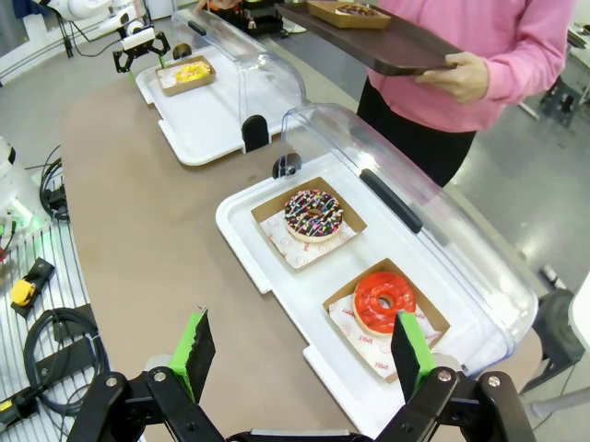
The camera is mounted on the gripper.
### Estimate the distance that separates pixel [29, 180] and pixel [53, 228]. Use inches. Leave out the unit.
6.3

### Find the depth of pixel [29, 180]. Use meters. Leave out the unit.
0.698

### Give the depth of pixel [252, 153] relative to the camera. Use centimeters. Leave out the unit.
65.4

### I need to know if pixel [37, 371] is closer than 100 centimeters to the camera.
yep

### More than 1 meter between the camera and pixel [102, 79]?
yep

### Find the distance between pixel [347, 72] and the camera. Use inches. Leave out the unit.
96.6

